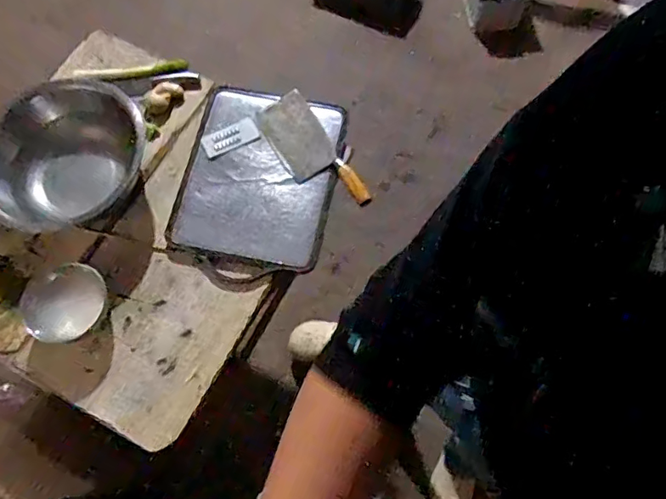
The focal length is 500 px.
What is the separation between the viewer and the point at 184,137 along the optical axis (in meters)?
1.056

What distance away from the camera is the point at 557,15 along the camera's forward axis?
175.0 centimetres

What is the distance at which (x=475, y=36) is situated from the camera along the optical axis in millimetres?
1794

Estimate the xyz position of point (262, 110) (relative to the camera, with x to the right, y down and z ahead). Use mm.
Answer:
(-148, -289, 1050)

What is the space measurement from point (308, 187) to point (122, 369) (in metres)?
0.483

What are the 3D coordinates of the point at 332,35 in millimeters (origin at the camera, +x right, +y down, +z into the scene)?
(-1, -720, 1692)

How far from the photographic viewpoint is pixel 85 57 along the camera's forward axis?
110.9cm

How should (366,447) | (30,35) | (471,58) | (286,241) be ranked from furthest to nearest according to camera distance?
(471,58) > (30,35) > (286,241) > (366,447)

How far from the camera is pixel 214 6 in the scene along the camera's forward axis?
5.722ft

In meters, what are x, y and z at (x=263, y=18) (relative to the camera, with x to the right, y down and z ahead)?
(-0.236, -0.791, 1.722)

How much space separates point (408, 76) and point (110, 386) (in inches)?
52.92

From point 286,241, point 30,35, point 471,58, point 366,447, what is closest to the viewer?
point 366,447

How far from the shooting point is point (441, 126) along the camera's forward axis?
170.9cm

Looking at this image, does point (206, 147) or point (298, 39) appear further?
point (298, 39)

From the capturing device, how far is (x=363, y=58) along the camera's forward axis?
170.1cm

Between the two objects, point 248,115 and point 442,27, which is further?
point 442,27

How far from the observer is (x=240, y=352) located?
3.086 ft

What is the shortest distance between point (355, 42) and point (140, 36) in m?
0.735

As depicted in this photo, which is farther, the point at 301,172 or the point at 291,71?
the point at 291,71

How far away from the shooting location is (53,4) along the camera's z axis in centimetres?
161.2

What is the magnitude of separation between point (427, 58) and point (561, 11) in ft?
1.617

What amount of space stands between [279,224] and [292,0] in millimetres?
1067

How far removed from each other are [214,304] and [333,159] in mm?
367
